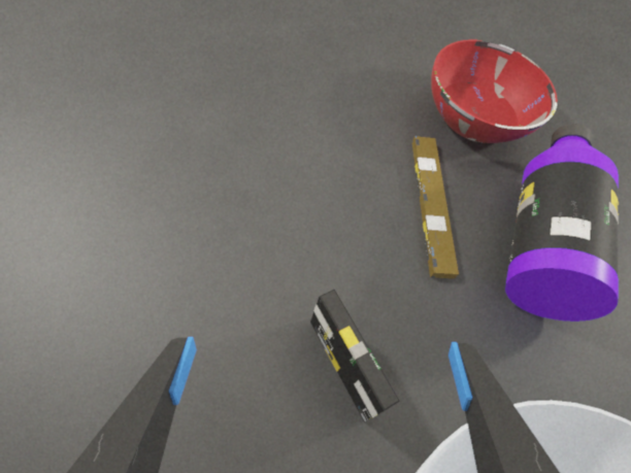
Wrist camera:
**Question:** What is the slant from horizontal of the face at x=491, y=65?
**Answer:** 64°

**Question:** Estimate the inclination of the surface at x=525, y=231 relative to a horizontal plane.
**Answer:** 77°

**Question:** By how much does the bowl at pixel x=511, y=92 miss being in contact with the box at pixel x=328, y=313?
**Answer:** 7.6 inches

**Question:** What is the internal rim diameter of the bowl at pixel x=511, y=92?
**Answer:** 4.2 inches

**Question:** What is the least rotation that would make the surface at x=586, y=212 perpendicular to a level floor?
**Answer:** 81°

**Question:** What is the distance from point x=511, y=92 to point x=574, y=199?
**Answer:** 6.7 inches

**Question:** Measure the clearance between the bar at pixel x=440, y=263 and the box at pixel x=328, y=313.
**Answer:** 3.3 inches

